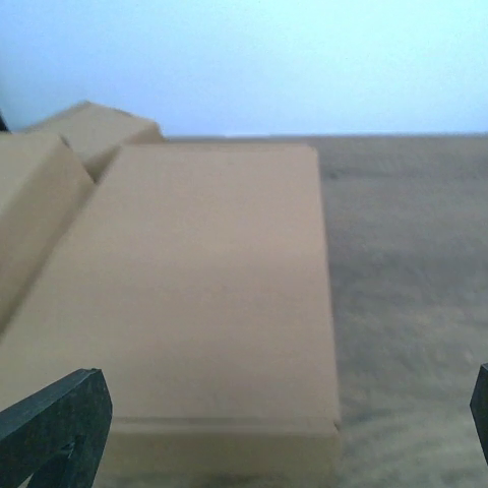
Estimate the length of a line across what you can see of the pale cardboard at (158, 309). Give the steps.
Physical size ≈ 18.0 cm
Endpoints: (19, 309), (329, 309)
Size in pixels = 329 − 19 = 310 px
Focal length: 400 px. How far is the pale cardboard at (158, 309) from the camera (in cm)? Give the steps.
Distance = focal length × physical size ÷ size in pixels = 400 × 18.0 ÷ 310 = 23.2 cm
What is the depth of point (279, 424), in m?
0.183
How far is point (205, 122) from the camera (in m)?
0.527
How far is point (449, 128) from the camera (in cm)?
54.5
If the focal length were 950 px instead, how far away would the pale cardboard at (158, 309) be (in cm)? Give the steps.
Distance = focal length × physical size ÷ size in pixels = 950 × 18.0 ÷ 310 = 55.2 cm
